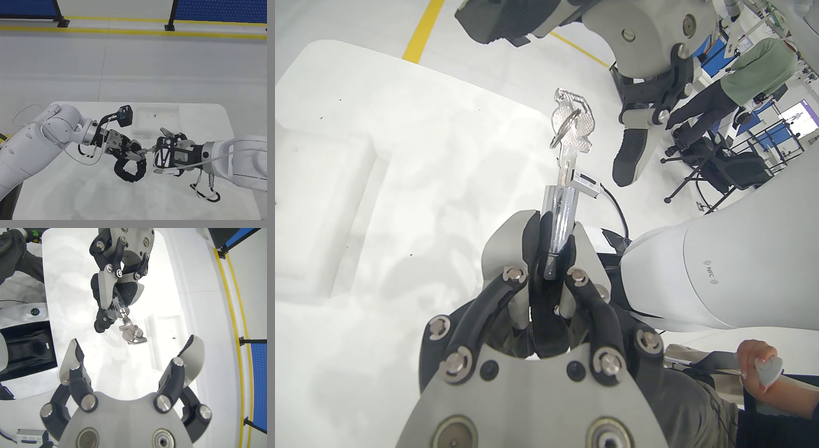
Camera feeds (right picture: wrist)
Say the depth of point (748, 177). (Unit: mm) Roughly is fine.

Roughly 1733mm

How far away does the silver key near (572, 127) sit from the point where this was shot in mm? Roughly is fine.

Roughly 106mm

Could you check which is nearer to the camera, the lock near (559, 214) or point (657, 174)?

The lock near (559, 214)

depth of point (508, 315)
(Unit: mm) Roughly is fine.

Roughly 83mm

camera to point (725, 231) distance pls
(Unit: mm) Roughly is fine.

Roughly 312mm

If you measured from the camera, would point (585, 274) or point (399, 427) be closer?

Point (585, 274)

